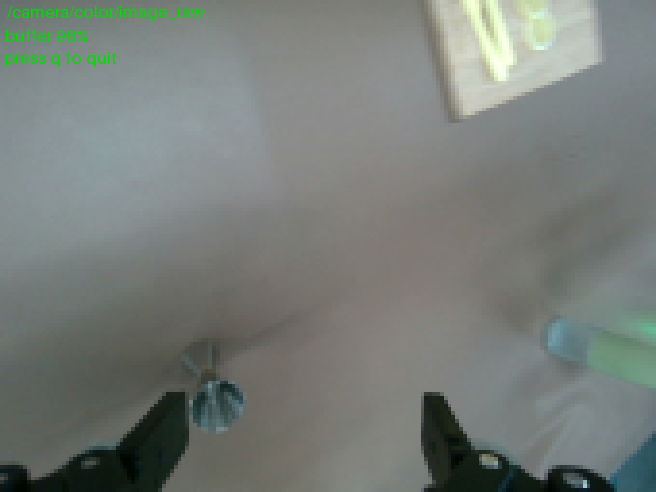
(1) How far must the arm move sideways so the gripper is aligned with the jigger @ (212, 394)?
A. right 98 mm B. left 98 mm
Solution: B.
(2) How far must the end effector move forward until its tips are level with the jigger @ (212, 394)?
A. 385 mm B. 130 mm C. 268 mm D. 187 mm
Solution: D.
